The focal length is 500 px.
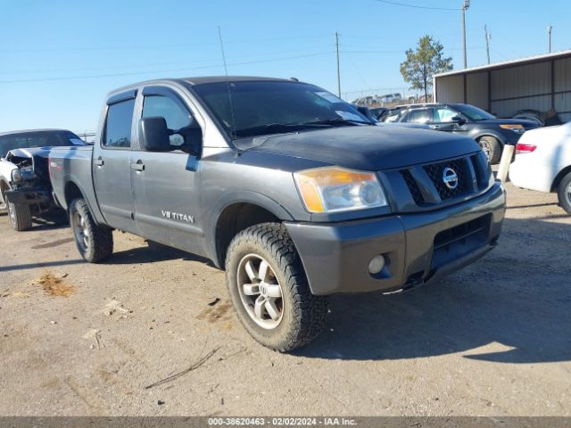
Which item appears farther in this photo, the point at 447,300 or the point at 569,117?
the point at 569,117

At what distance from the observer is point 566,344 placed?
3.19m

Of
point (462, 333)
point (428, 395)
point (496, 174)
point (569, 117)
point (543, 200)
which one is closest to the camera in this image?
point (428, 395)

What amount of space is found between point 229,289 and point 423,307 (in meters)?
1.54

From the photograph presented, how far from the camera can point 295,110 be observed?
164 inches

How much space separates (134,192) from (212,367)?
1932 mm

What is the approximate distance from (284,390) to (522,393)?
1311 millimetres

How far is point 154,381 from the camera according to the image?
10.2ft

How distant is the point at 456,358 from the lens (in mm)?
3115

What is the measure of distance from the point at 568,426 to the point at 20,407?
2986 mm

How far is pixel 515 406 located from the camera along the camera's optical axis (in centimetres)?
260

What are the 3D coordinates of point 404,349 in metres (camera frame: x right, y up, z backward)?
(0.78, -0.89, -3.27)

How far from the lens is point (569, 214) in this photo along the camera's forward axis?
6.53 metres

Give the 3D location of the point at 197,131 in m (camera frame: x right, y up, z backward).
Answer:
(-0.65, 0.61, -3.70)

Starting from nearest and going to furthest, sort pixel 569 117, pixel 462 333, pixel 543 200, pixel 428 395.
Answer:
pixel 428 395, pixel 462 333, pixel 543 200, pixel 569 117

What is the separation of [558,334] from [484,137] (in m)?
9.50

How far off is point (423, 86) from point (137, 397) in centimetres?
4280

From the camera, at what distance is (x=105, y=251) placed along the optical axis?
5.84 metres

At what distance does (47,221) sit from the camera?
949 centimetres

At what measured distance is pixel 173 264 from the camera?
18.6 feet

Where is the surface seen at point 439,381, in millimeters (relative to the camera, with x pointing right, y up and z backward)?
(891, -968, -2883)

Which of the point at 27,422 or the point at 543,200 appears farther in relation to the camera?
the point at 543,200

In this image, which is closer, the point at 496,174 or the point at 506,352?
the point at 506,352
